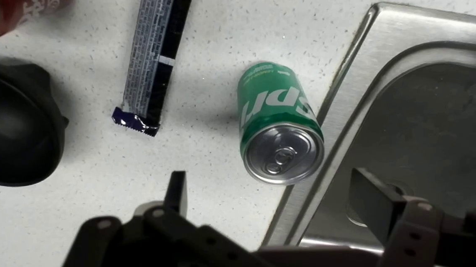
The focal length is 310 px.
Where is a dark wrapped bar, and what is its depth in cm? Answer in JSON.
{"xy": [150, 66], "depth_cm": 26.0}
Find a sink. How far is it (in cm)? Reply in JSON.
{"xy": [421, 108], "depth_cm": 28.4}
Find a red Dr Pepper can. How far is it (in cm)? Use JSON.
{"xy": [21, 18], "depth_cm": 18.5}
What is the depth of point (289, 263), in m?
0.09
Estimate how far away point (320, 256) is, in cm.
9.5
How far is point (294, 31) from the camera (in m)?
0.26
